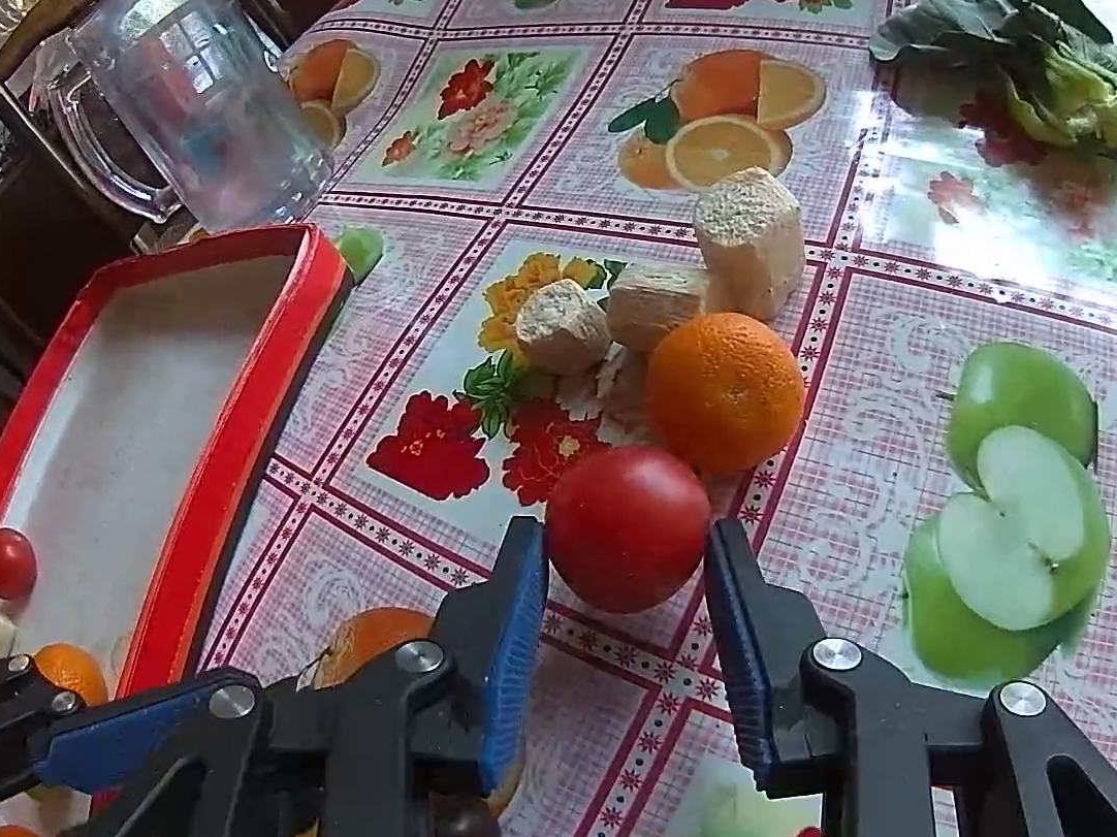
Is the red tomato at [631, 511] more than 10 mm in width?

Yes

